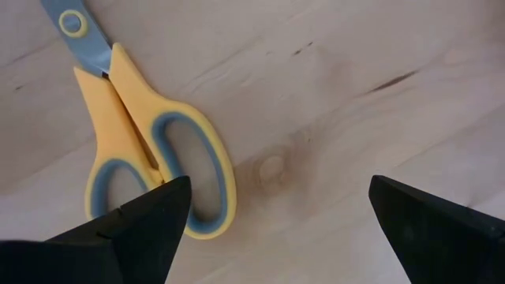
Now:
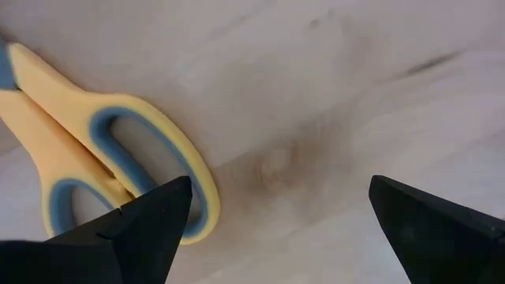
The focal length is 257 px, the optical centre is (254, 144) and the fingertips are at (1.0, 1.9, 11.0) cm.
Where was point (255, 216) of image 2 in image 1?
[258, 215]
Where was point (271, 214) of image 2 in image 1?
[270, 213]
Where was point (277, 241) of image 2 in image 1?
[277, 238]
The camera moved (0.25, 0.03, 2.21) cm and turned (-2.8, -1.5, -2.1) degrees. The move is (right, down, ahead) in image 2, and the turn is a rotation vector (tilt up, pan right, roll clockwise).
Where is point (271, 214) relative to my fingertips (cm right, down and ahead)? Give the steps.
Same point in image 1: (270, 213)
Lens distortion: small, but there's too little parallax to triangulate reliably
Depth ~ 12.1 cm
Right of the camera = (x - centre x) * depth / focal length = (271 - 254) * 12.1 / 257 = 0.8 cm
Down from the camera = (y - centre y) * depth / focal length = (214 - 144) * 12.1 / 257 = 3.3 cm
Offset = (right, down, depth) - fingertips = (0.8, 3.3, 12.1) - (1.0, 1.9, 11.0) = (-0.2, 1.4, 1.1) cm
Would closing now pinch that exact spot? maybe
